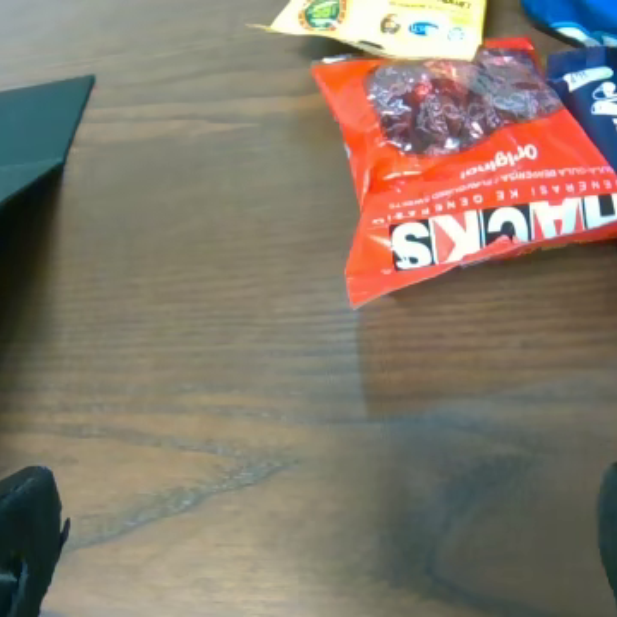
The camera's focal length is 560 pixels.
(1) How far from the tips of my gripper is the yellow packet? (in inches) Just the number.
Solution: 9.5
